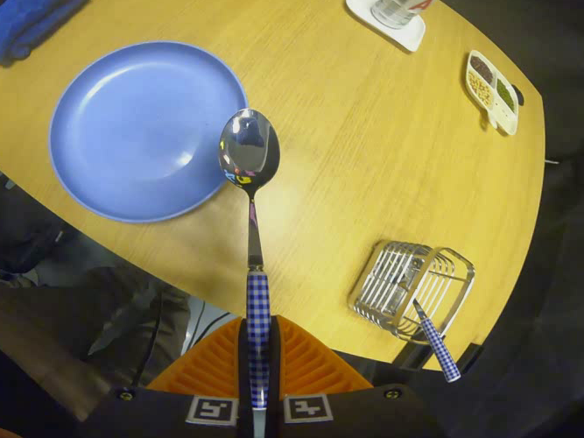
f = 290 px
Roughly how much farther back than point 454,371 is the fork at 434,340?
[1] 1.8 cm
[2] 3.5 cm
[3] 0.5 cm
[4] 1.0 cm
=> [2] 3.5 cm
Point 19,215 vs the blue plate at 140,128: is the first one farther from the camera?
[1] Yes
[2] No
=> [1] Yes
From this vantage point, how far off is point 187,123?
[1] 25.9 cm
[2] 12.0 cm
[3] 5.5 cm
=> [1] 25.9 cm
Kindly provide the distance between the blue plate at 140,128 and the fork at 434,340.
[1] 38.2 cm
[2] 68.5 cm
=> [1] 38.2 cm
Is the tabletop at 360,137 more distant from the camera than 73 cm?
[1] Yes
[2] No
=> [2] No
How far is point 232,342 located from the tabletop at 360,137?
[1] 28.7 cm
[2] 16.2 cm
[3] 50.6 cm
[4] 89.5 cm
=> [1] 28.7 cm
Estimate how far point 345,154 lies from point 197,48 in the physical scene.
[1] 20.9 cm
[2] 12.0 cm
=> [1] 20.9 cm
